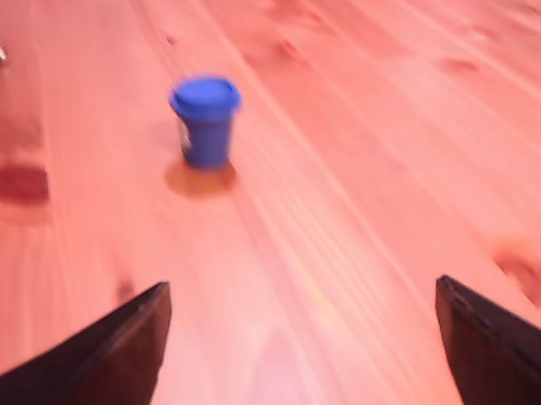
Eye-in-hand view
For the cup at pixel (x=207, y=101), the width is 28 mm.
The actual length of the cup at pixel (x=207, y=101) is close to 48 mm.
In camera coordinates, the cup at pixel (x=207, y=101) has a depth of 266 mm.
